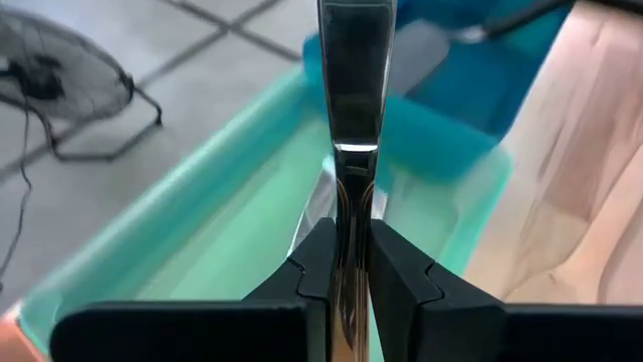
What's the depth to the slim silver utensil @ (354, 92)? Depth: 0.08 meters.
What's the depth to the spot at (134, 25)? Depth: 1.94 meters.
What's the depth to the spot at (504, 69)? Depth: 0.38 meters.
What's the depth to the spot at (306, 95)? Depth: 0.30 meters.
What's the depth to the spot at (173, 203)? Depth: 0.23 meters.
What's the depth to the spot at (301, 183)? Depth: 0.29 meters.
